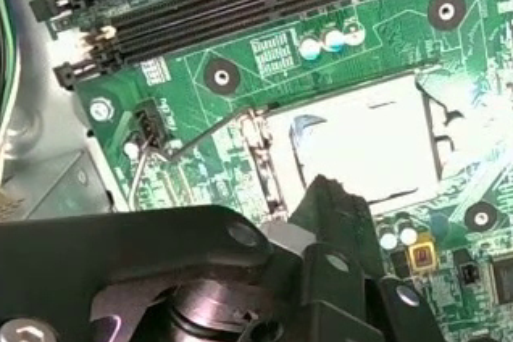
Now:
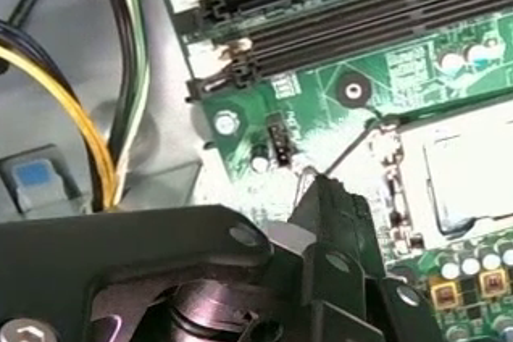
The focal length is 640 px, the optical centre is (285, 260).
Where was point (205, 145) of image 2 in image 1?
[88, 133]
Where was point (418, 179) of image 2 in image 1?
[290, 164]
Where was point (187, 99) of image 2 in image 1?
[63, 86]
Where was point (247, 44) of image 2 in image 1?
[111, 31]
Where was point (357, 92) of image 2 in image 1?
[225, 79]
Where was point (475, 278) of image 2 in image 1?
hidden
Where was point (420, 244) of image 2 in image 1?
hidden
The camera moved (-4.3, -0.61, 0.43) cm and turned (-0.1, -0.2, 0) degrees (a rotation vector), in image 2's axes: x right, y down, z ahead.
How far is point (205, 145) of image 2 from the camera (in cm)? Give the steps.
In image 1: (88, 133)
Lens distortion: small
With the camera's turn undone = (88, 133) rotated by (0.1, 0.2, 0) degrees = (90, 132)
Shift in x = 90 - 205 = -115 px
Pixels from centre = 90 - 285 = -195 px
Depth = (focal length · move right - pixels from centre · move ahead) / shift = (640 · (-4.3) - (-195) · 0.43) / (-115) = (-2752 - (-83.85)) / (-115) = -2668.15 / (-115) = 23.2 cm
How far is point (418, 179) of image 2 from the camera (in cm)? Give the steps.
In image 1: (290, 164)
Lens distortion: small
With the camera's turn undone = (290, 164) rotated by (0.1, 0.2, 0) degrees = (292, 163)
Shift in x = 292 - 418 = -126 px
Pixels from centre = 292 - 285 = 7 px
Depth = (focal length · move right - pixels from centre · move ahead) / shift = (640 · (-4.3) - 7 · 0.43) / (-126) = (-2752 - 3.01) / (-126) = -2755.01 / (-126) = 21.9 cm
